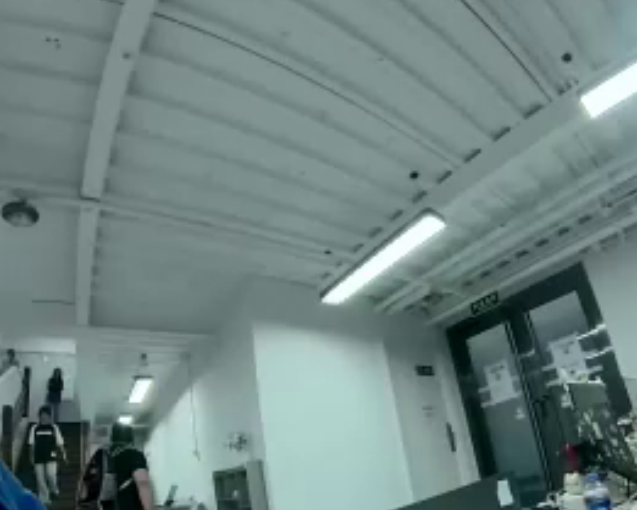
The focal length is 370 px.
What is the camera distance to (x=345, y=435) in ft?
9.23

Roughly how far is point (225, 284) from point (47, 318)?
5.494ft

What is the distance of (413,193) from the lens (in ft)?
8.81

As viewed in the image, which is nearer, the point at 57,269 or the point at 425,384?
the point at 57,269

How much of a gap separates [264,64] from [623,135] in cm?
234.3

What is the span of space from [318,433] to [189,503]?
227.7 centimetres

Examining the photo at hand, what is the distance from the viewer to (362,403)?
309.7 cm

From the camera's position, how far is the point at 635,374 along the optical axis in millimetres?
2458

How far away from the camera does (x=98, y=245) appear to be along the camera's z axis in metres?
2.65

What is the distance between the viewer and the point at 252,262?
123.99 inches

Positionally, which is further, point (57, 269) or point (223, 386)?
point (223, 386)

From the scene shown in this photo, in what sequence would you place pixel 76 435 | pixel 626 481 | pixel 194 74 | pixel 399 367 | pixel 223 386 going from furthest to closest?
pixel 76 435 > pixel 399 367 > pixel 223 386 > pixel 194 74 > pixel 626 481

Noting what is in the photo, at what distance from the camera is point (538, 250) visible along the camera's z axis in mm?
3351

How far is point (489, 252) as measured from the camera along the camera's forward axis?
3.03 metres

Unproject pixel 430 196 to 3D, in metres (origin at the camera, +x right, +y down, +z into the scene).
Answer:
(0.780, -0.438, 2.636)

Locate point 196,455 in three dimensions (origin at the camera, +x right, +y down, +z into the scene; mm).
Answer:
(-1468, 2159, 3743)

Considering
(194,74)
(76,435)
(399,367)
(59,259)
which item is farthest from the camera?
(76,435)

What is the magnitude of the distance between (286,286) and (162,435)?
325.3cm

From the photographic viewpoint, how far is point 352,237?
3061 millimetres

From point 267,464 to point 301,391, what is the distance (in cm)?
66.8

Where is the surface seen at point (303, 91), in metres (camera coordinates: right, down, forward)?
(-0.086, -0.837, 1.959)

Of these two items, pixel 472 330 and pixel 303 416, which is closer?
pixel 303 416

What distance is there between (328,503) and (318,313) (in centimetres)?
168.8
